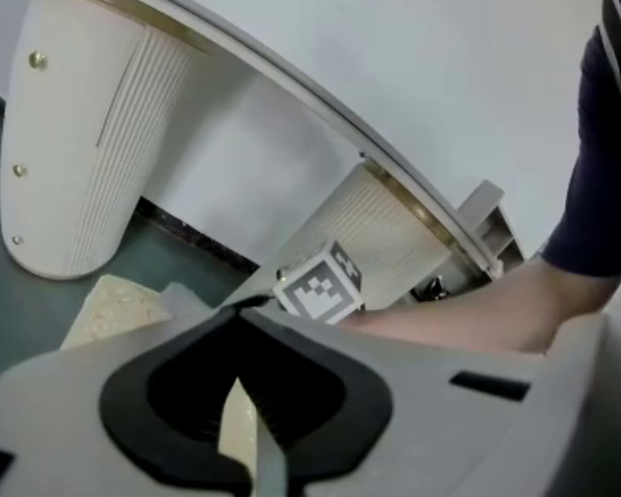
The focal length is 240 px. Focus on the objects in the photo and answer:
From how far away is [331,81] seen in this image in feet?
0.81

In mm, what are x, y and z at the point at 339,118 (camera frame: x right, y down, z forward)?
(41, -153, 267)

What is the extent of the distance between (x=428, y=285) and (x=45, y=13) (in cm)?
156.5

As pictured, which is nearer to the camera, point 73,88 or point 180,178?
point 73,88

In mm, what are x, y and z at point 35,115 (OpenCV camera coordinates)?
(-426, -196, 176)

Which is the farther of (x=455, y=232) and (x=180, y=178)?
(x=180, y=178)

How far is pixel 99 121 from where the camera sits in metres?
0.24

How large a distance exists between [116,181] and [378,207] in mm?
529

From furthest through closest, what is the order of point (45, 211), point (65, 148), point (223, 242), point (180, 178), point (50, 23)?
point (223, 242) > point (180, 178) > point (45, 211) > point (65, 148) > point (50, 23)

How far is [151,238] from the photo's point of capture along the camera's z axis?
808 mm

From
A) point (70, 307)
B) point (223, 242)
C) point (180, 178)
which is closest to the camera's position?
point (70, 307)

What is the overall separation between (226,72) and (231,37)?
54.5cm

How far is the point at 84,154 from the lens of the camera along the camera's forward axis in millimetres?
269

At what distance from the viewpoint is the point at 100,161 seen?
0.30 metres

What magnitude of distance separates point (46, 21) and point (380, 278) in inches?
29.44

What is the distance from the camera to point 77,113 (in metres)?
0.21

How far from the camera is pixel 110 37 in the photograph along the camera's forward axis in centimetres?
16.3

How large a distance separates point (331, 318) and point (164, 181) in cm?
83.5

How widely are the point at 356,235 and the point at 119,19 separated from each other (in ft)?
1.79

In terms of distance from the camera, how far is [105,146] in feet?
0.94

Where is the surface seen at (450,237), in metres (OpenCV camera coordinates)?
(0.273, -0.013, 0.470)

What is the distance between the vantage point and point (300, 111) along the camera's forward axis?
28.34 inches
